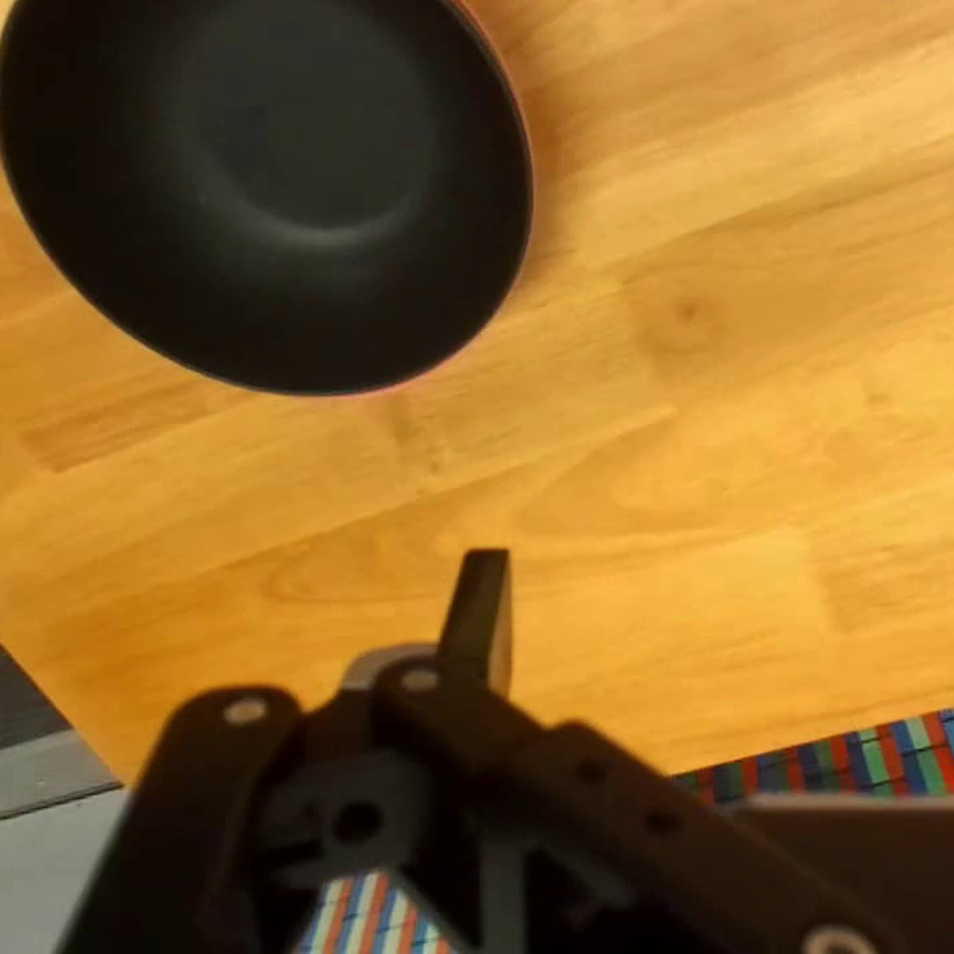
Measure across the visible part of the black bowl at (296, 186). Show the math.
Physical size ≈ 18.0 cm
Edges: (15, 198), (531, 198)
Size in the image = 531 - 15 = 516 px
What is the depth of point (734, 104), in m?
0.38
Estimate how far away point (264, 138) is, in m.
0.37
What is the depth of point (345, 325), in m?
0.38
